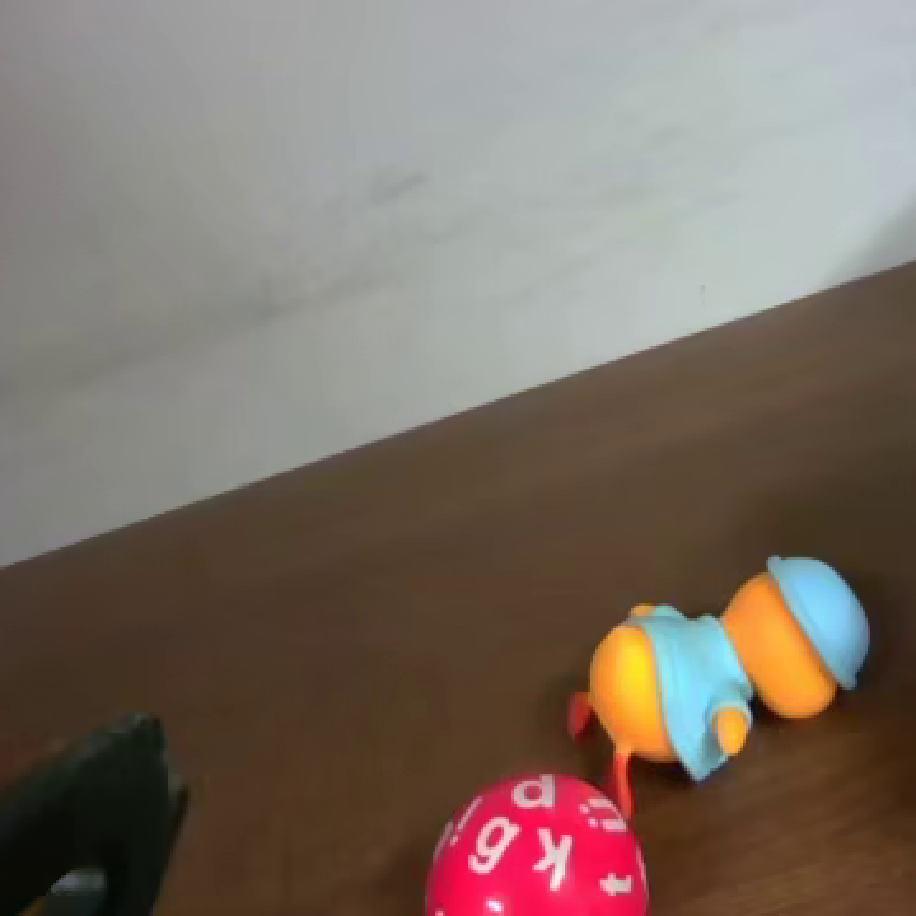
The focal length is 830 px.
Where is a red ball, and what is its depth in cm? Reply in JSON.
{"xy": [538, 856], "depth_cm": 21.2}
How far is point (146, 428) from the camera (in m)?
0.61
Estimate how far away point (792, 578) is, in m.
0.29
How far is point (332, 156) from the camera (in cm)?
54.2
